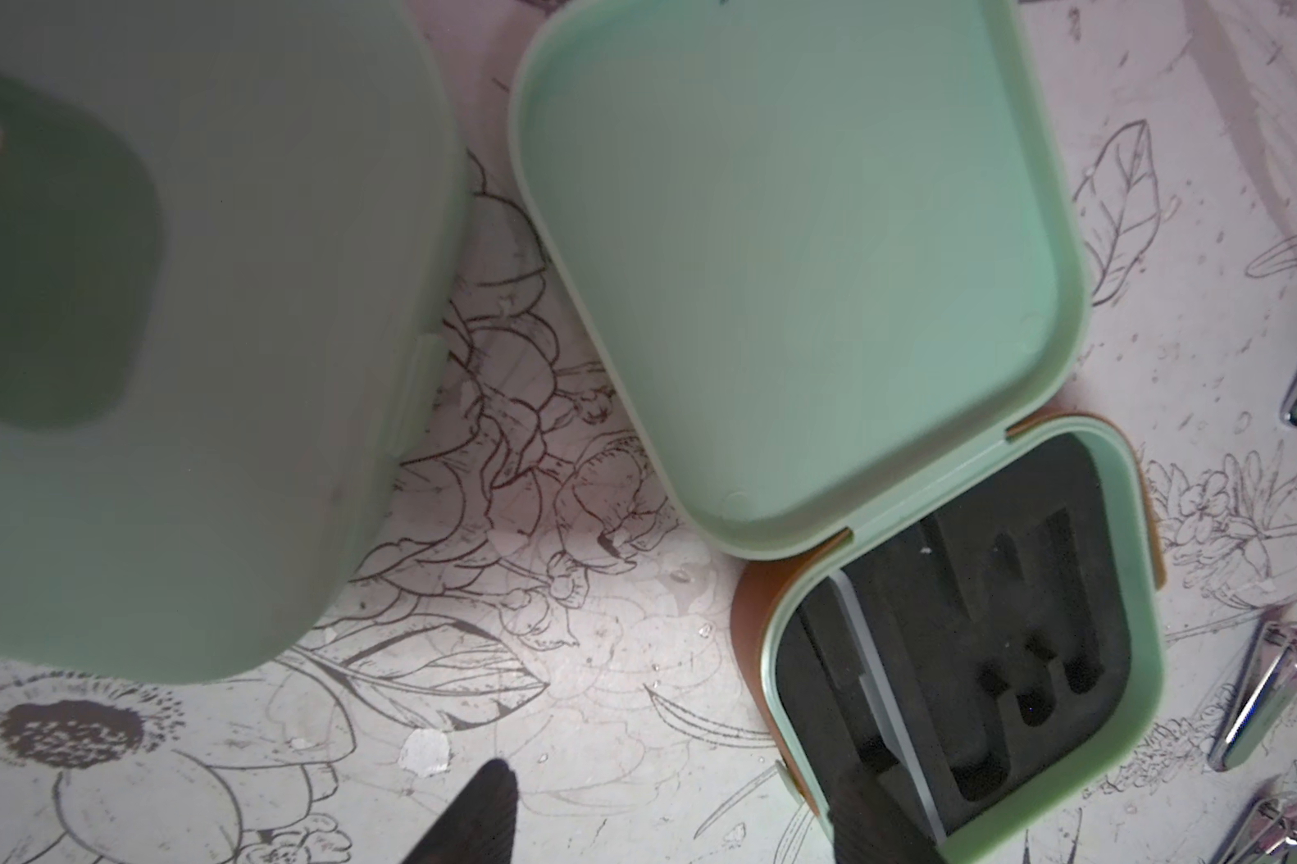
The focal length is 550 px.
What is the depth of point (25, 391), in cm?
7.5
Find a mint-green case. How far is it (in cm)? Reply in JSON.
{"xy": [789, 169], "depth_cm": 11.7}
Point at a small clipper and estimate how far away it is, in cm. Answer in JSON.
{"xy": [1281, 664], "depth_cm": 19.0}
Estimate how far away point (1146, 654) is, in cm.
16.2
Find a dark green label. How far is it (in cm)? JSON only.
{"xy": [35, 189], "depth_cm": 7.0}
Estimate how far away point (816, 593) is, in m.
0.130
